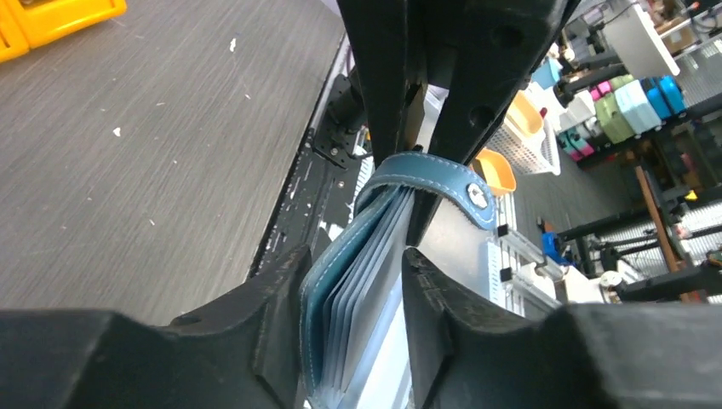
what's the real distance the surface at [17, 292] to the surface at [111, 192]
11.3 centimeters.
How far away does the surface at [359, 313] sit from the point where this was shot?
11.1 centimeters.
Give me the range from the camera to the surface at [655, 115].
409.8 centimeters.
